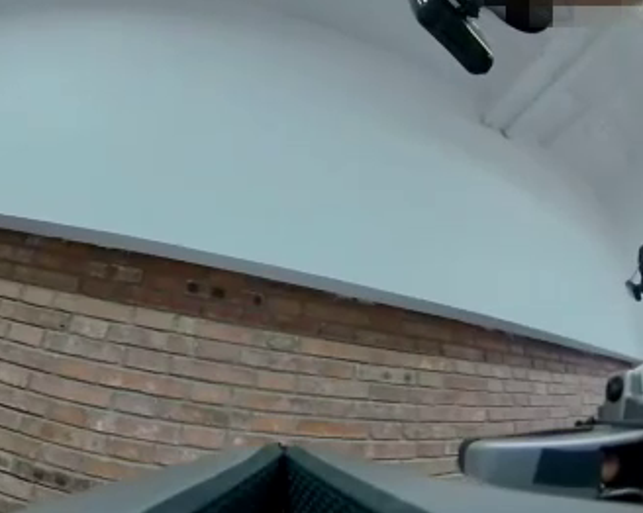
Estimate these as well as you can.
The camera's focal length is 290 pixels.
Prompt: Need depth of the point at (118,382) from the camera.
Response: 61.5 cm

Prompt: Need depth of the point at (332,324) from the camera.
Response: 93.4 cm

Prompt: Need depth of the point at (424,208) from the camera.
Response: 115.5 cm

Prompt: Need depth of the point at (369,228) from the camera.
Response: 98.9 cm

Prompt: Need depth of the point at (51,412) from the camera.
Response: 50.5 cm

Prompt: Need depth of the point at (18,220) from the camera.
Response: 58.1 cm

